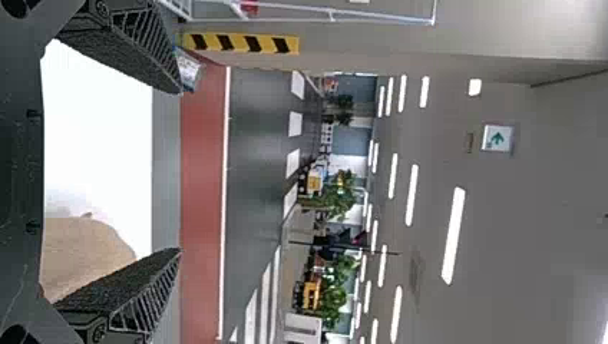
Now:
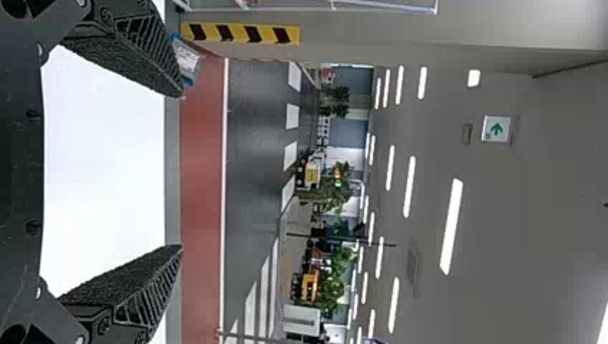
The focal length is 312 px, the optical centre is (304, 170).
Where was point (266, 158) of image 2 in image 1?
[268, 165]
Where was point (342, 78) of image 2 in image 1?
[345, 86]
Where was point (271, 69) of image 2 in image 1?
[273, 77]
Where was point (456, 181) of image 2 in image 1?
[458, 189]
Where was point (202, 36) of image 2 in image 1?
[203, 46]
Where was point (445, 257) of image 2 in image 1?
[447, 266]
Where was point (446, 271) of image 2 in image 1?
[448, 281]
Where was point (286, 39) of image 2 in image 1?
[285, 49]
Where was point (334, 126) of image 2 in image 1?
[337, 134]
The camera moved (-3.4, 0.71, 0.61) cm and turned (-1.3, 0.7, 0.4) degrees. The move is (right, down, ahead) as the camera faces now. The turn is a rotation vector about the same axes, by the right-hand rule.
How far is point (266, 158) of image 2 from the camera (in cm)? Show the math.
In image 1: (268, 165)
Lens distortion: small
Corrected for the turn = (268, 165) rotated by (1.3, -0.7, -0.4) degrees = (264, 158)
Shift in x = 264 − 266 = -2 px, too small to triangulate
Estimated depth ≈ 506.4 cm
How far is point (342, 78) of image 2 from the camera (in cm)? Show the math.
In image 1: (345, 86)
Lens distortion: small
Corrected for the turn = (345, 86) rotated by (1.3, -0.7, -0.4) degrees = (341, 78)
Shift in x = 341 − 342 = -1 px, too small to triangulate
Estimated depth ≈ 1285.2 cm
